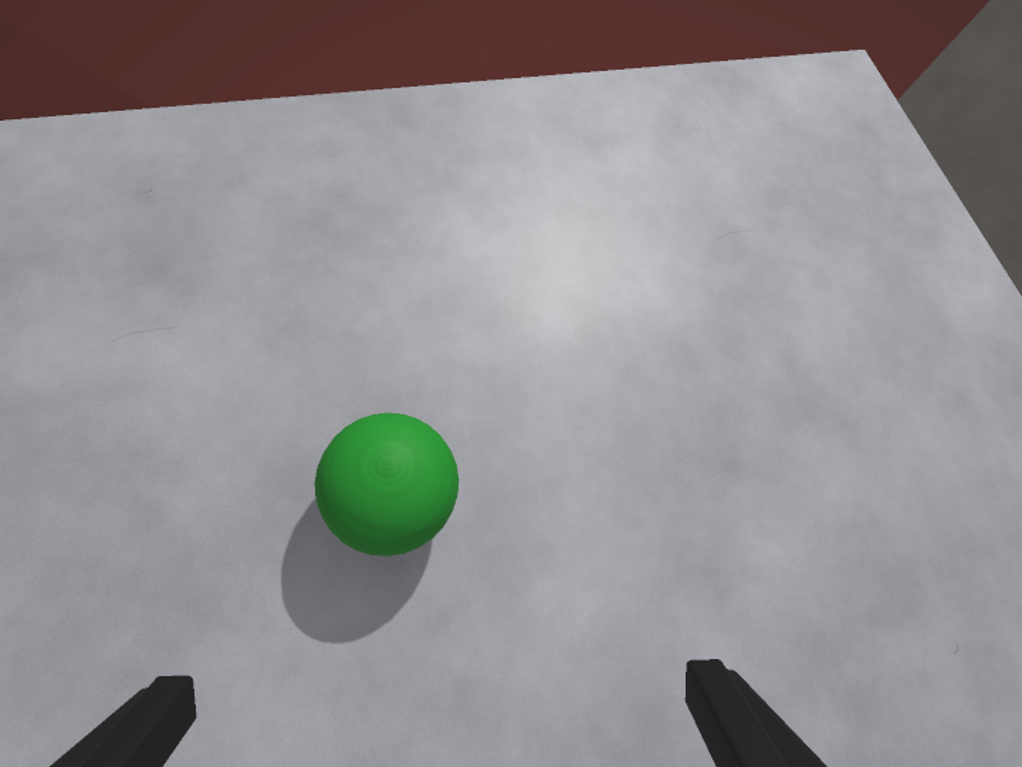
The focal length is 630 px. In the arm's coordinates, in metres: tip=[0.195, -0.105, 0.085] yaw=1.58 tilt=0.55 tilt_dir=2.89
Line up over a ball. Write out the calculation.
Ball: at (386, 485)
Going straight down, the gripper lands at: (413, 666)
Offset right in the picture ≈ -0.013 m
Offset up in the picture ≈ 0.062 m
Picture right, in the arm's axes = (cos(yaw), sin(yaw)) = (cos(1.58), sin(1.58)) = (-0.009, 1.000)
Picture up, in the arm's axes = (-sin(yaw), cos(yaw)) = (-1.000, -0.009)
Move = offset right × picture right + offset up × picture up = -0.013 × (-0.009, 1.000) + 0.062 × (-1.000, -0.009) = (-0.062, -0.014) m
Target = tip + move = (0.195, -0.105) + (-0.062, -0.014) = (0.133, -0.119) m
Length of the move = √((-0.062)² + (-0.014)²) = 0.064 m
Lined up already (within 0.02 m)? 0.064 ≥ 0.02, so no
